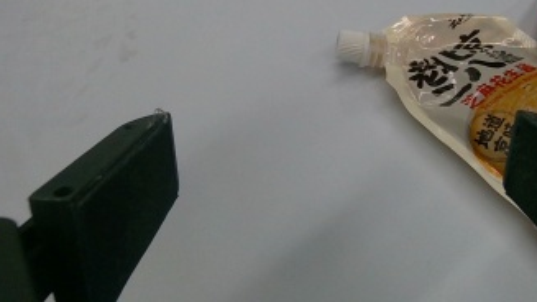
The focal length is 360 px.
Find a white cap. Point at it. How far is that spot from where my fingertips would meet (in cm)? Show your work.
Where the fingertips would meet: at (333, 128), depth: about 11.4 cm
White cap: at (353, 51), depth: about 19.7 cm
Ahead = object depth - fingertip depth = 19.7 - 11.4 = 8.3 cm
Right of the fingertips: about 1.9 cm
Down from the fingertips: about -3.7 cm
Straight-line distance = sqrt(ahead^2 + right^2 + down^2) = sqrt(8.3^2 + 1.9^2 + (-3.7)^2) = 9.3 cm
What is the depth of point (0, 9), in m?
0.30
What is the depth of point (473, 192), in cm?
15.6
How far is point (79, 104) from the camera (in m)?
0.22
